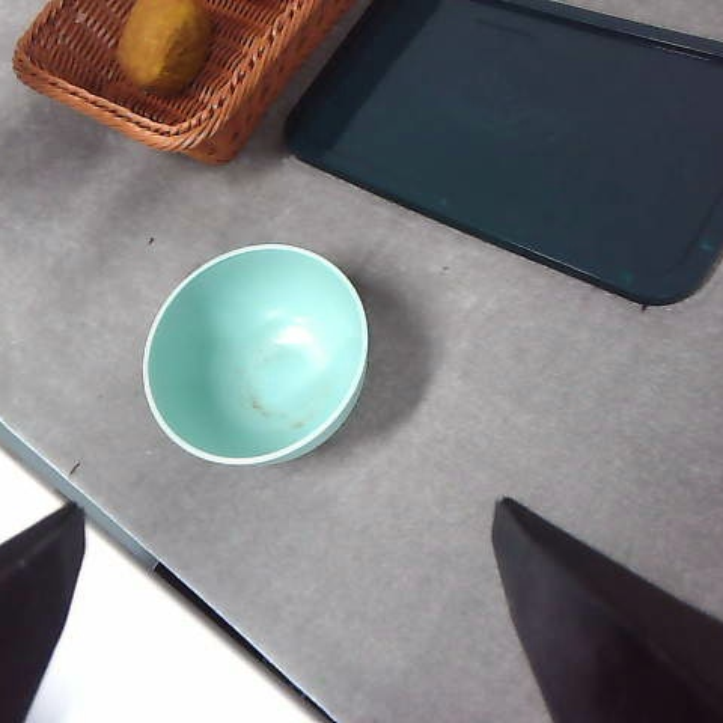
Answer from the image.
Question: For the bowl at (x=255, y=357) to end up at the dark rectangular tray at (x=583, y=139), does it shift right or left?
Answer: right

Question: Moving 570 millimeters along the pointing direction, do the gripper's fingertips undershoot the bowl at (x=255, y=357)? Return a boolean.
Answer: False

Question: The direction from the bowl at (x=255, y=357) to the dark rectangular tray at (x=583, y=139) in the image: down or up?
Answer: up

